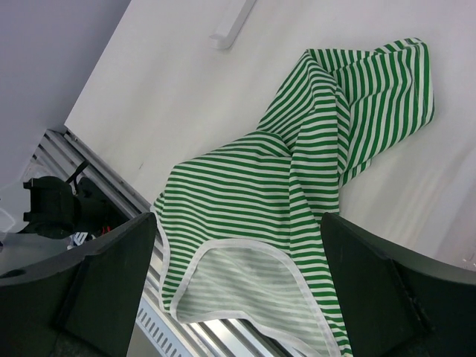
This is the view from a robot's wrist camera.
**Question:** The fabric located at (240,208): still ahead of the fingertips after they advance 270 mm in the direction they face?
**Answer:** No.

